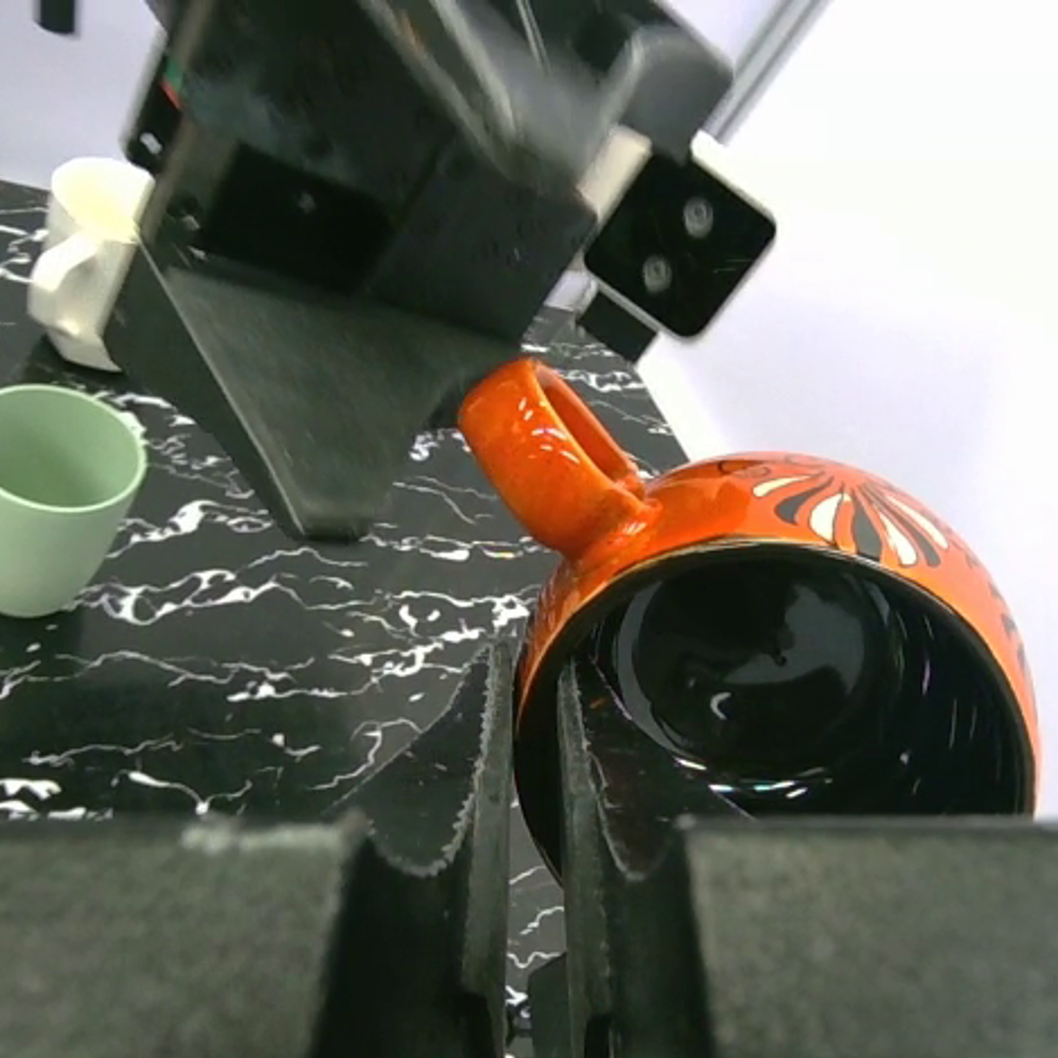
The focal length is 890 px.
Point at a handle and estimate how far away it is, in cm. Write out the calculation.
Pixel: (549, 456)
Edges: (485, 378), (611, 535)
Apparent span = √((611 − 485)² + (535 − 378)²) = 201 px
Real span ≈ 2.8 cm
Depth = focal length × real span / apparent span = 890 × 2.8 / 201 = 12.4 cm
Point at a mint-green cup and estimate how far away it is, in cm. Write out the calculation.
Pixel: (48, 461)
Edges: (50, 386), (50, 612)
Apparent span = 612 − 386 = 226 px
Real span ≈ 11.5 cm
Depth = focal length × real span / apparent span = 890 × 11.5 / 226 = 45.3 cm
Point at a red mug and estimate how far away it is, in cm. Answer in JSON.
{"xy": [774, 610], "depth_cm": 15.6}
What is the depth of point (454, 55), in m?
0.107
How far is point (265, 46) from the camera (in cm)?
14.1
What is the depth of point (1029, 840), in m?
0.033
